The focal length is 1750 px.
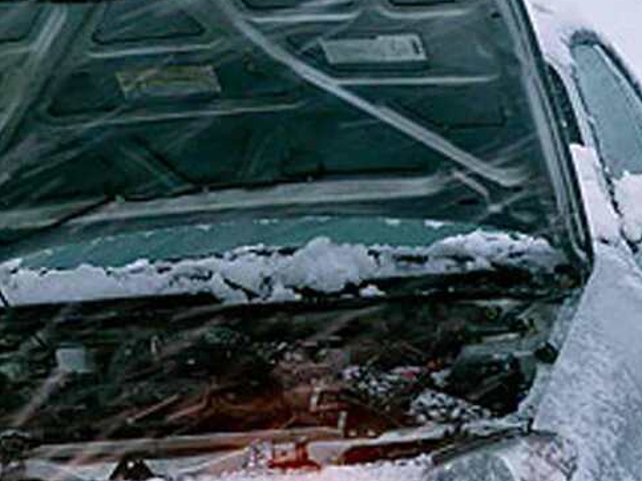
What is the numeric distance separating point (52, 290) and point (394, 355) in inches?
45.8

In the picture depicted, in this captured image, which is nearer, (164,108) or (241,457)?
(241,457)

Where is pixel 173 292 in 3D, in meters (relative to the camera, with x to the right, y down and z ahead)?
(-0.39, 0.14, 4.69)

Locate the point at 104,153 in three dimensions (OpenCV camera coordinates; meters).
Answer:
(-0.57, -0.23, 4.68)

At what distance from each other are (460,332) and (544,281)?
32 centimetres

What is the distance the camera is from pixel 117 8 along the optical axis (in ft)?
13.4

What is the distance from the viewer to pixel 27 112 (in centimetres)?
449

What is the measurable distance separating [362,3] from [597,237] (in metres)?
0.84

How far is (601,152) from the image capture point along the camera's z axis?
15.5ft

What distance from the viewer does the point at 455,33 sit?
4019mm

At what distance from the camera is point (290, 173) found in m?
4.71

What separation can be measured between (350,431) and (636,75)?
269 centimetres

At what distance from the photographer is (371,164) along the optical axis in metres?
4.65

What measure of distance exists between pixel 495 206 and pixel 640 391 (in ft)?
2.93

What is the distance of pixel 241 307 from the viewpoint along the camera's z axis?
4575mm

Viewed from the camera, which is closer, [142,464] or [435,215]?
[142,464]

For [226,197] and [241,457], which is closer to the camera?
[241,457]

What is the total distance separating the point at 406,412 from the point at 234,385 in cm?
54

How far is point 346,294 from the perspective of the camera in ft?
14.9

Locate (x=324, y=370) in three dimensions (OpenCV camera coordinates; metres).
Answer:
(0.01, 0.29, 3.96)

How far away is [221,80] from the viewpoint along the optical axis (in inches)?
174
